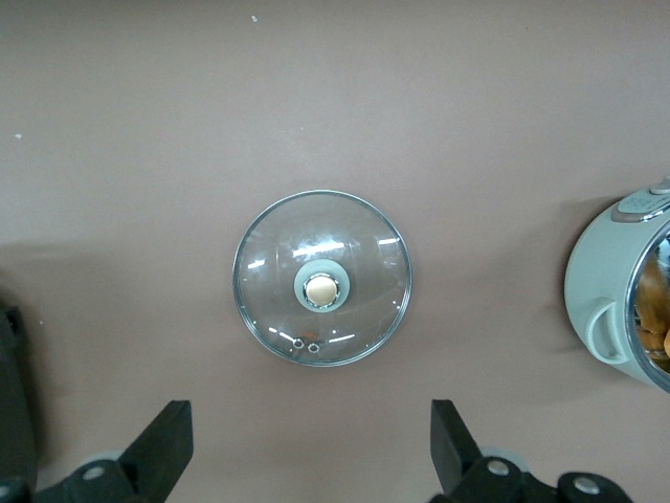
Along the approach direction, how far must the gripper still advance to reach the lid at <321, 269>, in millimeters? 366 mm along the approach axis.
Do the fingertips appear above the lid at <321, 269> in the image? No.
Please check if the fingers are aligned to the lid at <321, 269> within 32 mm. Yes
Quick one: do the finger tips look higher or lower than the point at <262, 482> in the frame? In the frame, the finger tips appear higher than the point at <262, 482>.
